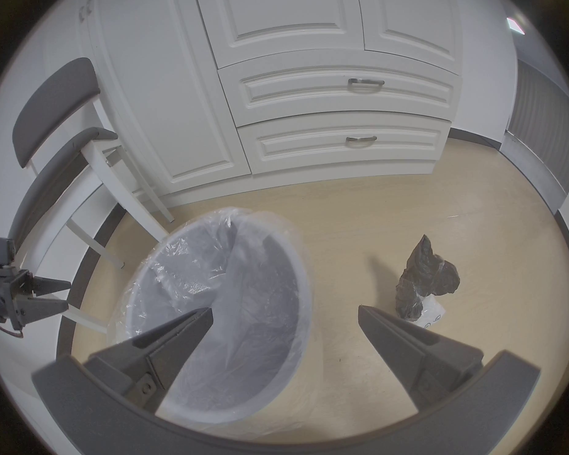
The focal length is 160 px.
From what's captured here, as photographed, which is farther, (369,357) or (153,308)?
(369,357)

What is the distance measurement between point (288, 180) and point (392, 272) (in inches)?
18.71

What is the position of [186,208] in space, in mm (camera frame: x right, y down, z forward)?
(-456, -89, 665)

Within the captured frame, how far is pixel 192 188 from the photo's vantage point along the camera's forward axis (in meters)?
0.617

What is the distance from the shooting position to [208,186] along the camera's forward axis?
2.025 ft

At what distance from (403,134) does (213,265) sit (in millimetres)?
686

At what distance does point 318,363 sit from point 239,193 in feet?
2.085

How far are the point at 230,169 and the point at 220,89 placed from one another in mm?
273

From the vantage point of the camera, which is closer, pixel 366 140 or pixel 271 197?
pixel 366 140

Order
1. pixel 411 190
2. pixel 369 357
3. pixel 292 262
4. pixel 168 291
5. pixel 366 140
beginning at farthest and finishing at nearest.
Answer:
pixel 411 190 > pixel 366 140 > pixel 369 357 > pixel 168 291 > pixel 292 262

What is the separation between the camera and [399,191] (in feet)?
1.705

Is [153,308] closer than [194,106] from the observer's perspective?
Yes

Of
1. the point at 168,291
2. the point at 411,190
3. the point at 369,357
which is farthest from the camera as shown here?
the point at 411,190

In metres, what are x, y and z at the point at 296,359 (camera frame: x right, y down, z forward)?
(0.010, 0.098, 0.097)

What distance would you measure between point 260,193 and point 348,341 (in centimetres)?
56.7

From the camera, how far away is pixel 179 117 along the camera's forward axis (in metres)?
0.385

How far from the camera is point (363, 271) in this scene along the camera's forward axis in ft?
1.197

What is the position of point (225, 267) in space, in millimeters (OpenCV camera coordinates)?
(-78, 53, 201)

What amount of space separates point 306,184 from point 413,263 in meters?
0.479

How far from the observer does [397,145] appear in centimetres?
47.1

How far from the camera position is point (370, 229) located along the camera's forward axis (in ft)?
1.440

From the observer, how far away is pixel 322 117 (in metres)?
0.421

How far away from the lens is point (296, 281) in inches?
5.34
